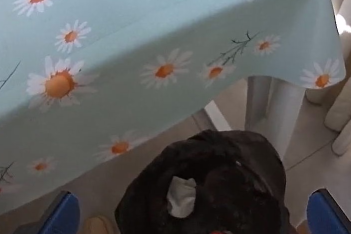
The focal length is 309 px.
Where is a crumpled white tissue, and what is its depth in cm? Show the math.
Pixel: (182, 196)
Endpoints: (177, 218), (184, 178)
Apparent span = √((184 − 177)² + (218 − 178)²) = 41 px
Actual span ≈ 7.7 cm
Distance = focal length × actual span / apparent span = 309 × 7.7 / 41 = 58.0 cm
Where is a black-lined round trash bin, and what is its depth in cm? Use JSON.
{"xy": [201, 228], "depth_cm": 55.6}
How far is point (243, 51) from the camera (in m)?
0.338
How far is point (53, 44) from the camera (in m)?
0.263
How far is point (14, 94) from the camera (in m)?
0.241
